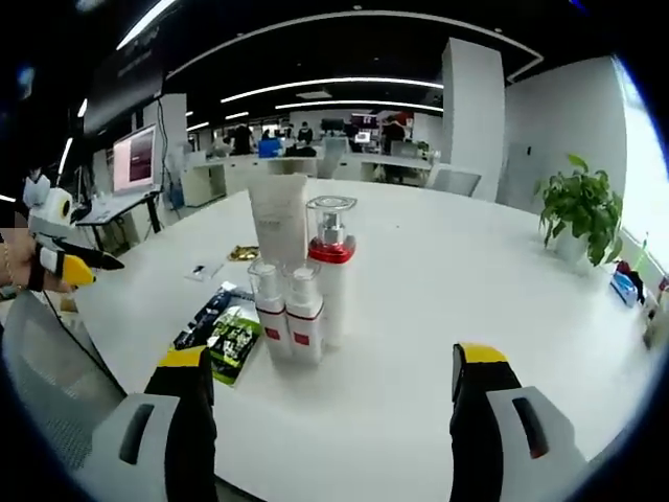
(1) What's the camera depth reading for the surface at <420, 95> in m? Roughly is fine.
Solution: I'd estimate 3.9 metres.
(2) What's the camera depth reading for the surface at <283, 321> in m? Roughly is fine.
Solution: I'd estimate 0.2 metres.
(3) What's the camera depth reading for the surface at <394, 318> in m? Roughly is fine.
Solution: I'd estimate 0.3 metres.
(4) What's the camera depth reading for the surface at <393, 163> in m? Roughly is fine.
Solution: I'd estimate 2.3 metres.
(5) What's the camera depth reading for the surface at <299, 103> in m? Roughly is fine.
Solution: I'd estimate 4.4 metres.
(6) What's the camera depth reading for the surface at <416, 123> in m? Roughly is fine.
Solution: I'd estimate 4.3 metres.
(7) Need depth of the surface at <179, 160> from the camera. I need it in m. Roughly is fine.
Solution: About 2.8 metres from the camera.
